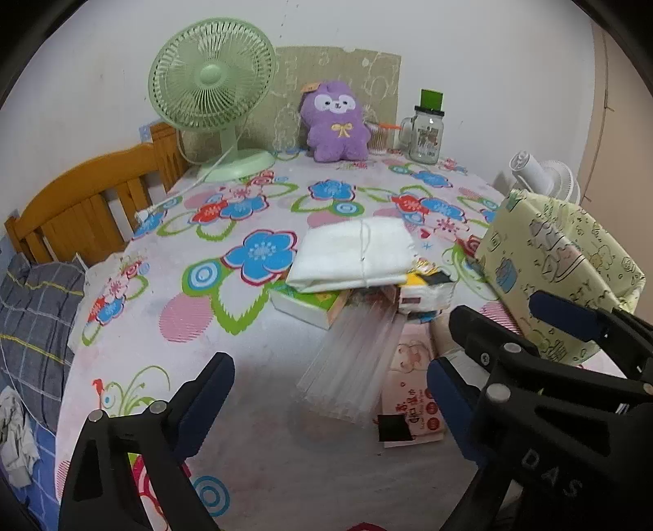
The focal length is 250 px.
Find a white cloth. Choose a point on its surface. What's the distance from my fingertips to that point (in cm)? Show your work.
Where the fingertips would meet: at (328, 351), depth ≈ 13.1 cm
White cloth: at (370, 251), depth ≈ 17.3 cm
Forward = object depth − fingertip depth = 17.3 − 13.1 = 4.2 cm
Right of the fingertips ≈ 2.9 cm
Down from the fingertips ≈ -5.8 cm
Straight-line distance = √(forward² + right² + down²) = √(4.2² + 2.9² + (-5.8)²) = 7.7 cm
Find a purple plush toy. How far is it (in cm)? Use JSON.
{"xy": [332, 115], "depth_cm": 44.3}
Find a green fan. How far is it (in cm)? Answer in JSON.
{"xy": [225, 89], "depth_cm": 28.2}
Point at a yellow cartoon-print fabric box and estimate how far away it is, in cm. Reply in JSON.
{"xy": [540, 242], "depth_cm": 15.1}
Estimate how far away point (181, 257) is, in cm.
25.8
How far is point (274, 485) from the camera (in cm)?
11.2
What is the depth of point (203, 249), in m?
0.268
